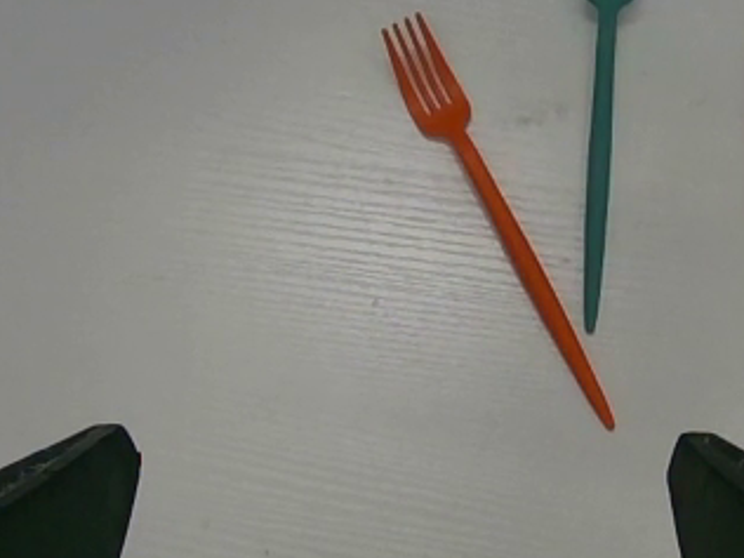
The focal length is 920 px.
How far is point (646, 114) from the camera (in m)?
0.364
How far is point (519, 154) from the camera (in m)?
0.362
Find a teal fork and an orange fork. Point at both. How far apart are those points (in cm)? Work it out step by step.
Teal fork: pixel (601, 118), depth ≈ 36.2 cm
Orange fork: pixel (490, 210), depth ≈ 35.3 cm
Gap in the image plane ≈ 5.8 cm
Depth gap = 36.2 − 35.3 = 0.9 cm
Distance = √(gap in the image plane² + depth gap²) = √(5.8² + 0.9²) = 5.9 cm
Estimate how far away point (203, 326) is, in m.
0.352
